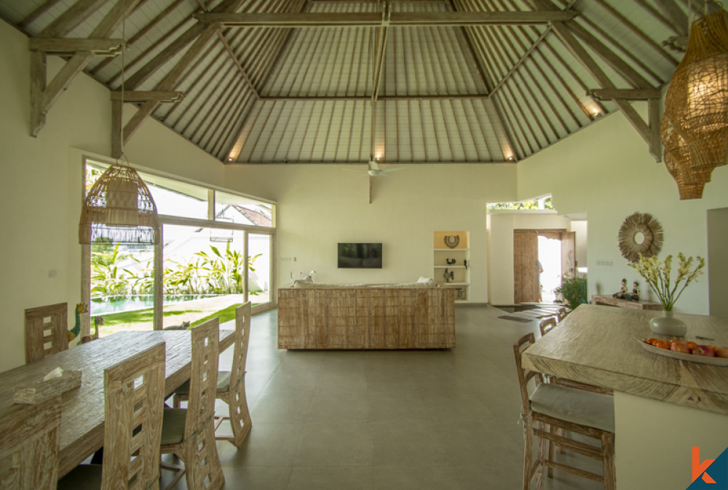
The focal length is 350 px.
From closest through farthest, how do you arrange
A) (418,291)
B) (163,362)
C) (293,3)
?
1. (163,362)
2. (418,291)
3. (293,3)

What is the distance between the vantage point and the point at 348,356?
5.14 meters

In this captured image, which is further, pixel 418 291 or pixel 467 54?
pixel 467 54

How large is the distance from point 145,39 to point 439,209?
279 inches

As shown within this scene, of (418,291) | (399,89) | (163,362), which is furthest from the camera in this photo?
(399,89)

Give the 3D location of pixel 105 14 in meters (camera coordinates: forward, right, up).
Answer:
(4.09, -3.02, 2.69)

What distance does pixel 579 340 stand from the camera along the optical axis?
2127mm

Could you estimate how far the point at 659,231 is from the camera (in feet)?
17.0

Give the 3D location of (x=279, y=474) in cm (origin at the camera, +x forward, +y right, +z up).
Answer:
(247, -59, -162)

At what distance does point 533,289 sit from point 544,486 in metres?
8.41

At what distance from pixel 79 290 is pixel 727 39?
626 centimetres

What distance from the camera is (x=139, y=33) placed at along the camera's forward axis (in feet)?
15.0

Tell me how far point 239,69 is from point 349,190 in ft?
12.5

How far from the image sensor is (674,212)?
16.3 ft

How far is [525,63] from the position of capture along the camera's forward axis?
6773mm

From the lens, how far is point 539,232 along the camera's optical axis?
32.6ft

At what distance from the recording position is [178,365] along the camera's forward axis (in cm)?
233

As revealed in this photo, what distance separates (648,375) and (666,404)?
12cm

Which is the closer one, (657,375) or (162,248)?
(657,375)

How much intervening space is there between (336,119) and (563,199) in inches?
220

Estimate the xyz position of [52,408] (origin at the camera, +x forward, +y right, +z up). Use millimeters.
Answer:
(1065, -948, -499)

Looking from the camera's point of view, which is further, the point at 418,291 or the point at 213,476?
the point at 418,291

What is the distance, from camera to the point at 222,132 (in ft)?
26.8
